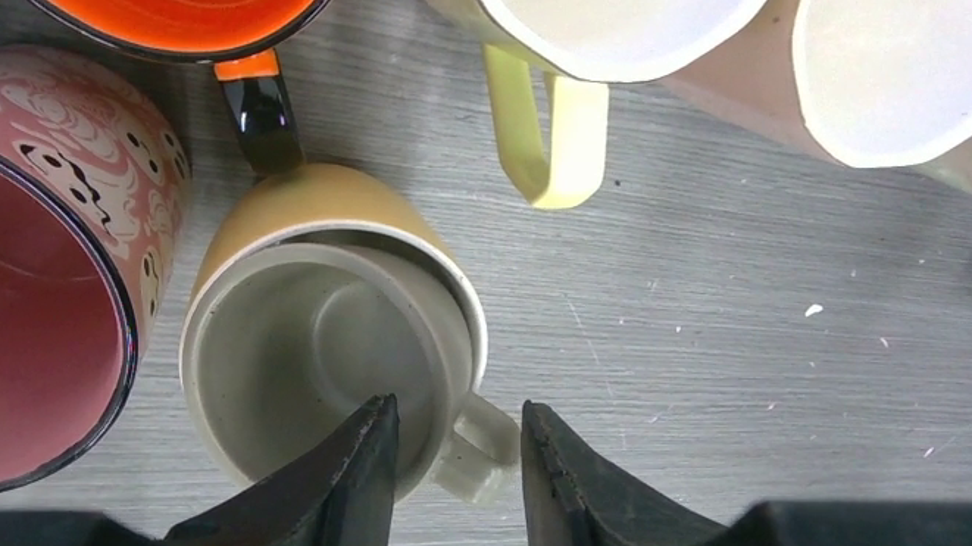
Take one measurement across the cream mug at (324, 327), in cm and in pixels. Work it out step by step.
True size ~ 7.4 cm
Edge pixels: (186, 315), (485, 342)
Size in pixels = sqrt((485 - 186)**2 + (342 - 315)**2) = 300 px
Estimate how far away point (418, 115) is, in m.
0.242
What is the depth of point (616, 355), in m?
0.323
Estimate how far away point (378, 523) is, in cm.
12.1
